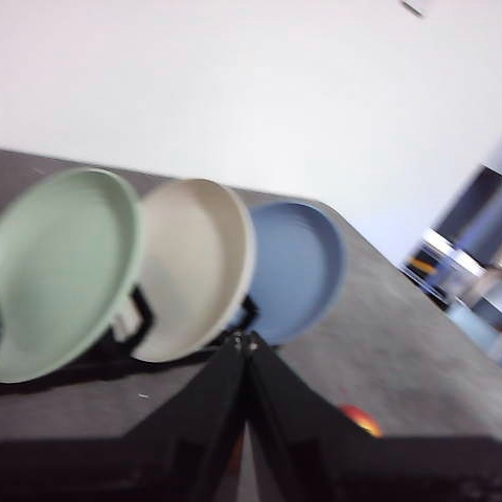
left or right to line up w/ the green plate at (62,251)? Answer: Relative to the end effector, the green plate at (62,251) falls on the left.
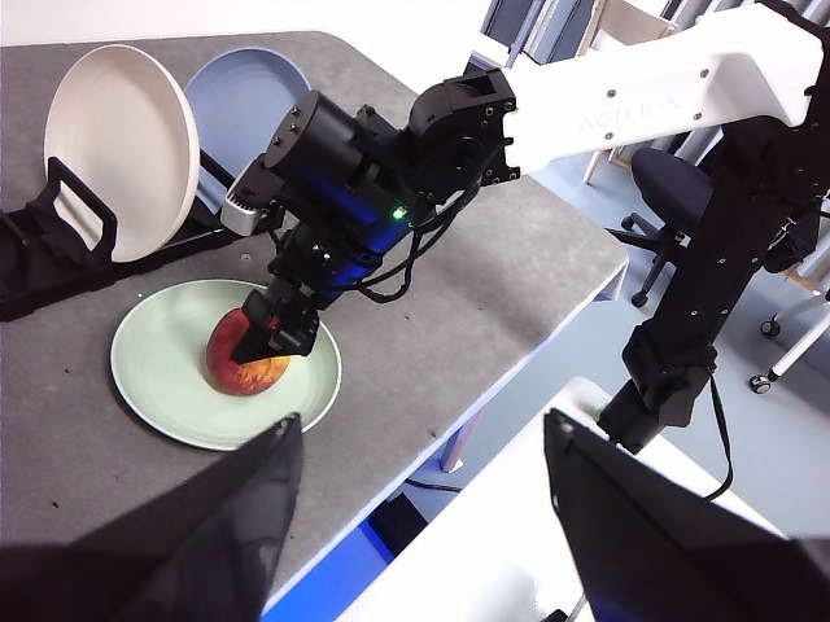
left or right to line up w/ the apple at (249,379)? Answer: Relative to the end effector, the apple at (249,379) falls on the left.
